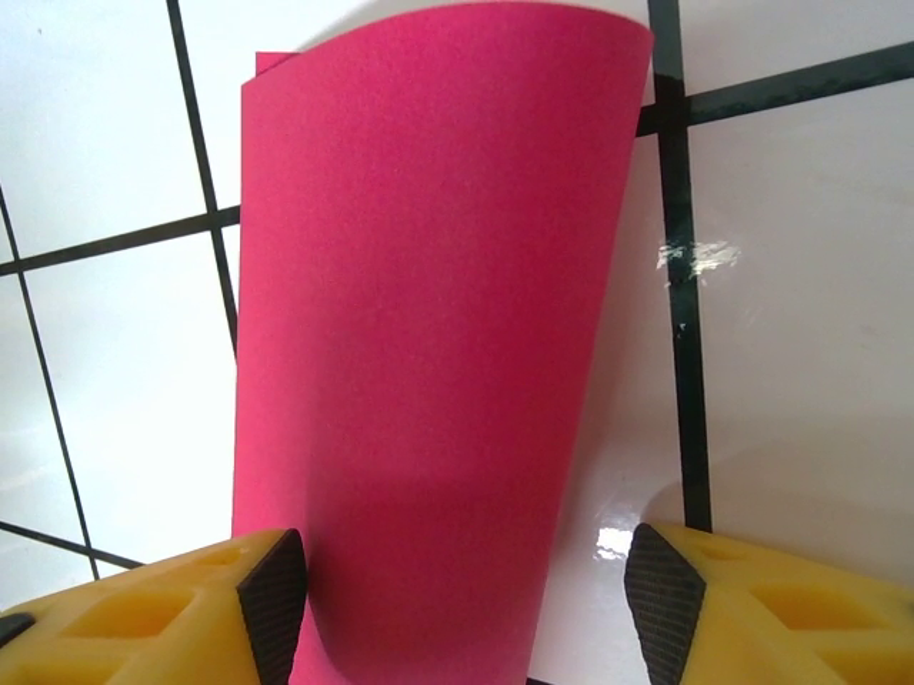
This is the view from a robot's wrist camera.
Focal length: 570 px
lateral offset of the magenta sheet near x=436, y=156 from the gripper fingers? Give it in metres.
0.005 meters left.
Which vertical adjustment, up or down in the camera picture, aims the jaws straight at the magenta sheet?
Shift up, then it points at the magenta sheet.
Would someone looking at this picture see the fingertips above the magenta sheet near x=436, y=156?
No.
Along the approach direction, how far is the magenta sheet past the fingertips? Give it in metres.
0.011 meters forward.
